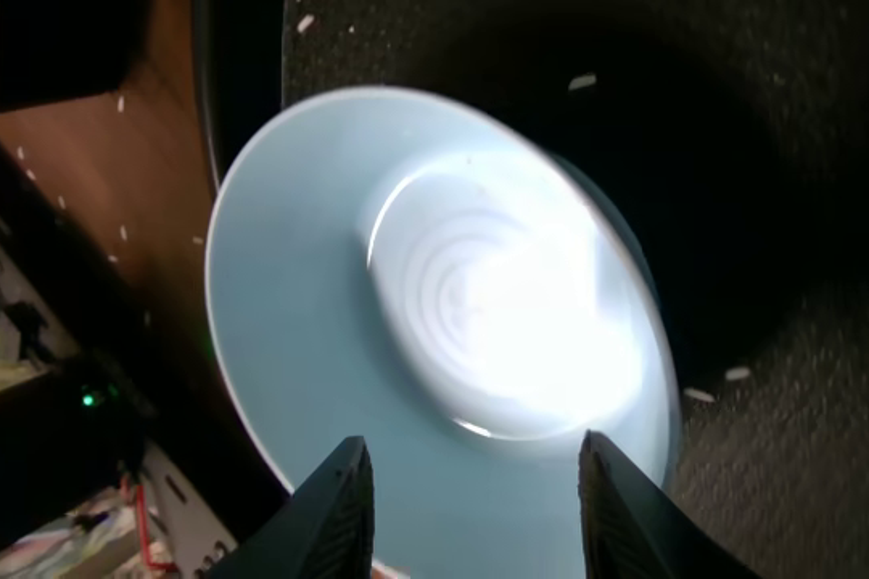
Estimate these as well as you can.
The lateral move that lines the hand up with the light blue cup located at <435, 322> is 15 mm to the left.
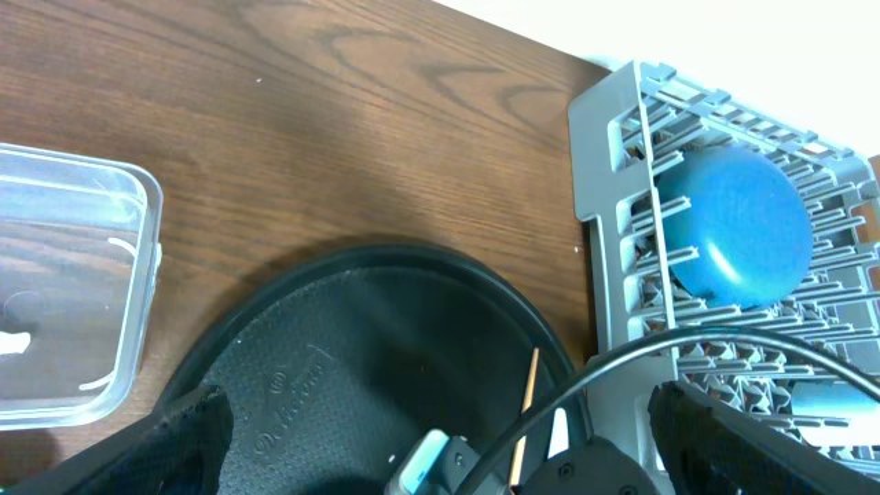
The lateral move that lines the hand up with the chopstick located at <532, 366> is 85 mm to the right.
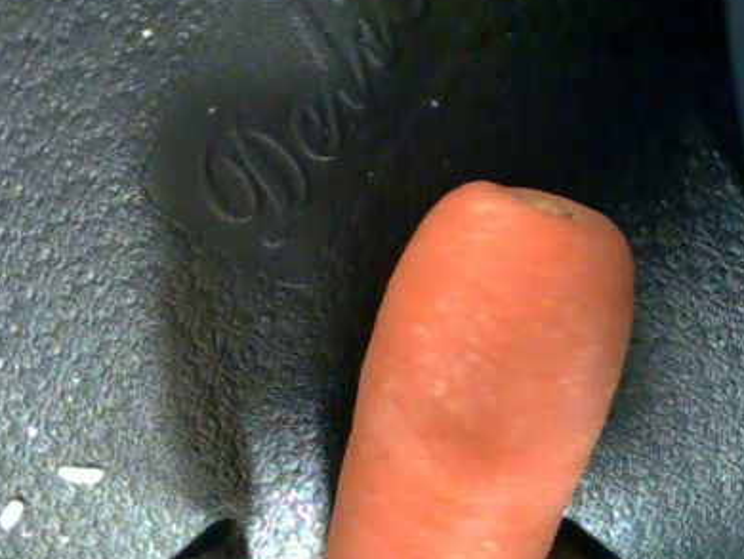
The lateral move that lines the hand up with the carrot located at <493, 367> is 11 mm to the right.
